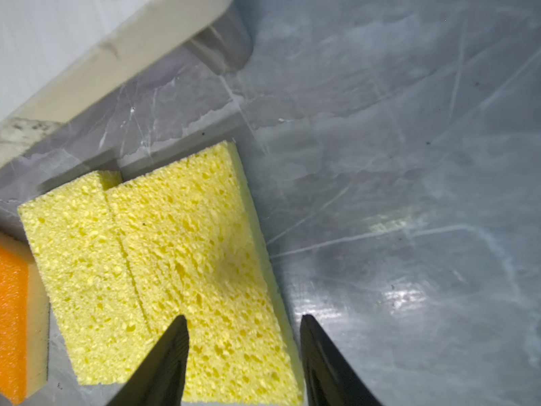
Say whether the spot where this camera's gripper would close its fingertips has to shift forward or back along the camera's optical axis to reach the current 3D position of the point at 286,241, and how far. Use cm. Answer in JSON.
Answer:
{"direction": "forward", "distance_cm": 2.4}

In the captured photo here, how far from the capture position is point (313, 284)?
12.0cm

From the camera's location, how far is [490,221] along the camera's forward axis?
101mm

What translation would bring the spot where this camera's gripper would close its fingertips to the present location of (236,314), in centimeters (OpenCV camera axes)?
(-0.5, 0.4, 2.0)

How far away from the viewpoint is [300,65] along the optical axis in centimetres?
10.2

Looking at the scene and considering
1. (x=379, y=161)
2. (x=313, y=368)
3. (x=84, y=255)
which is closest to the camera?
(x=313, y=368)

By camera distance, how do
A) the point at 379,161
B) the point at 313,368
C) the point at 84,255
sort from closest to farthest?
1. the point at 313,368
2. the point at 379,161
3. the point at 84,255

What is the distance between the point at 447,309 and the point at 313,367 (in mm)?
68

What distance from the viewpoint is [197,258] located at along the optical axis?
0.373ft

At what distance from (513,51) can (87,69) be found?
141 millimetres

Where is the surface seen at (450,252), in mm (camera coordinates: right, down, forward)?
(74, 19, 105)

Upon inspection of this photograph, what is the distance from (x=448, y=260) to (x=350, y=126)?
0.220ft

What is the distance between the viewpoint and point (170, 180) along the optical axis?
10.7cm

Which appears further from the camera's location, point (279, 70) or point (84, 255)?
point (84, 255)

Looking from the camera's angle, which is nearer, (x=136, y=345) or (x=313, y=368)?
(x=313, y=368)

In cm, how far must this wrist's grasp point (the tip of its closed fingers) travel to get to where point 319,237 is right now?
5.2

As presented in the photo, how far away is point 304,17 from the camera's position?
9.9 centimetres

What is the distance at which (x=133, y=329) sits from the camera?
12.9 centimetres

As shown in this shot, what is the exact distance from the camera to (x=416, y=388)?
4.66 inches

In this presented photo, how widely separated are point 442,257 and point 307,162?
0.223ft

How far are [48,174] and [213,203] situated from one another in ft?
0.434

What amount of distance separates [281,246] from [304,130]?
0.055 m

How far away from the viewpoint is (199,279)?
0.116m

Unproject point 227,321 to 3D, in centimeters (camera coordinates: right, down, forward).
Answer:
(-2.3, 5.7, 11.7)

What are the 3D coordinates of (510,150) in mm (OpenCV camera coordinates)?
(88, -19, 96)

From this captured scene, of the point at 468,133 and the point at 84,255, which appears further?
the point at 84,255

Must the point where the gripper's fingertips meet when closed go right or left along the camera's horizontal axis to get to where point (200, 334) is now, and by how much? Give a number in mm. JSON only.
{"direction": "left", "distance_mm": 26}
